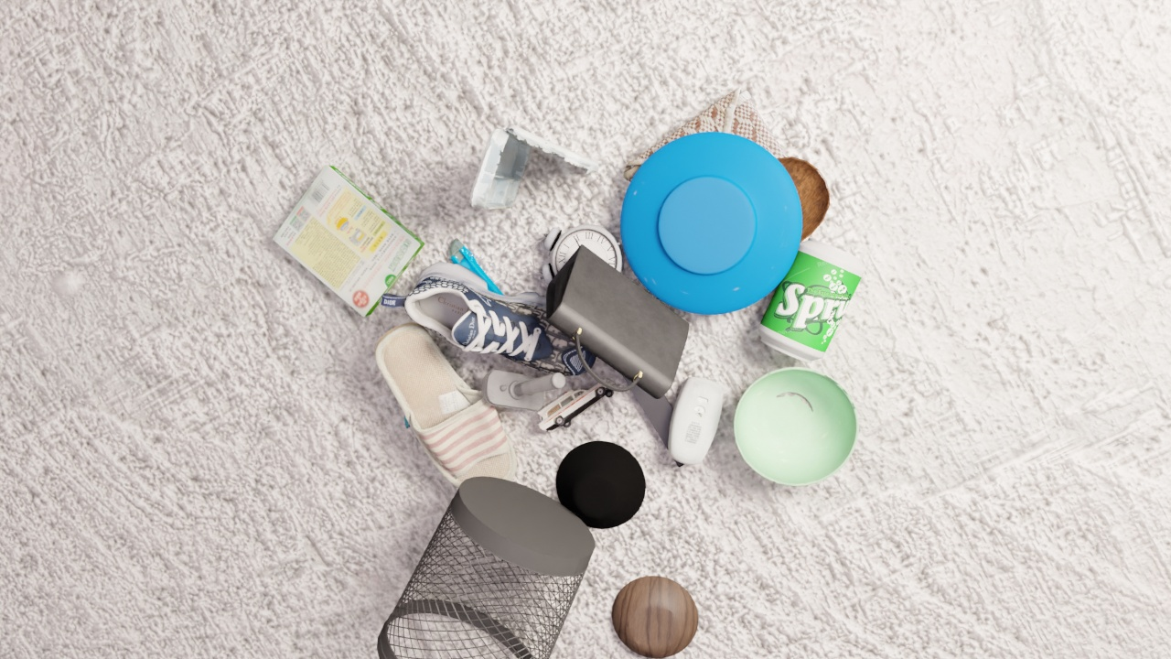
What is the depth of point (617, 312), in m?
0.964
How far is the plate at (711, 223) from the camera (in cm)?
102.8
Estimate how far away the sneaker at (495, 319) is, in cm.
106.1
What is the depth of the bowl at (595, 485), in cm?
112.3
